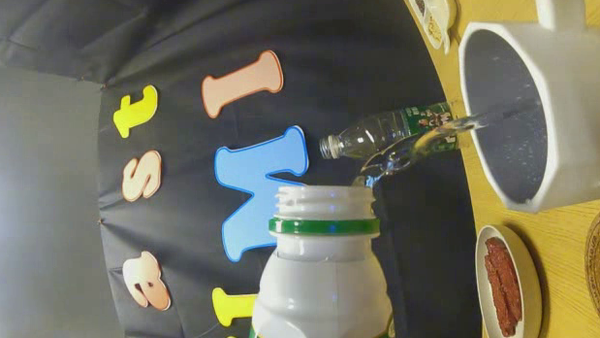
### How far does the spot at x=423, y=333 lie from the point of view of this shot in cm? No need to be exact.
61

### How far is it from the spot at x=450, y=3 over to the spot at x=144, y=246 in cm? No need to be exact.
111

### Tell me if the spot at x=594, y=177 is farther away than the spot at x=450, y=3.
no

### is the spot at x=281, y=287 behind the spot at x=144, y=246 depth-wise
no

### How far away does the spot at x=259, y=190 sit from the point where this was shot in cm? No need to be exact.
84

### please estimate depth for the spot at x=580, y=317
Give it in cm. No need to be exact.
17

